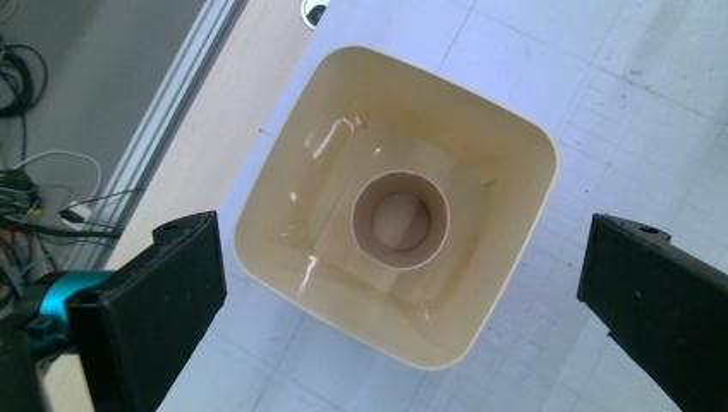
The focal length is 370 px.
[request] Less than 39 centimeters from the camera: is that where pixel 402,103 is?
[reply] yes
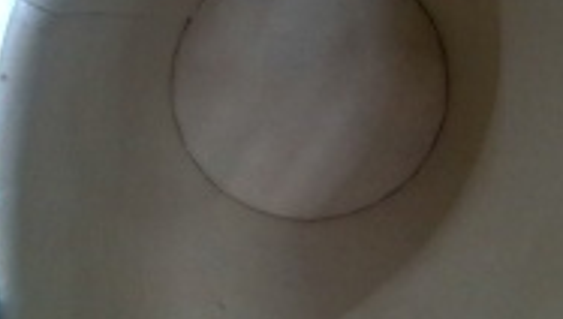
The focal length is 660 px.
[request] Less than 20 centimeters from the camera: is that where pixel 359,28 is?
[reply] yes
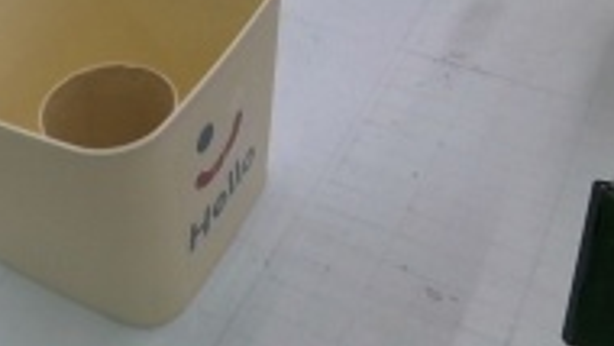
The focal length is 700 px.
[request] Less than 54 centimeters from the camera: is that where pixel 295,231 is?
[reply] yes
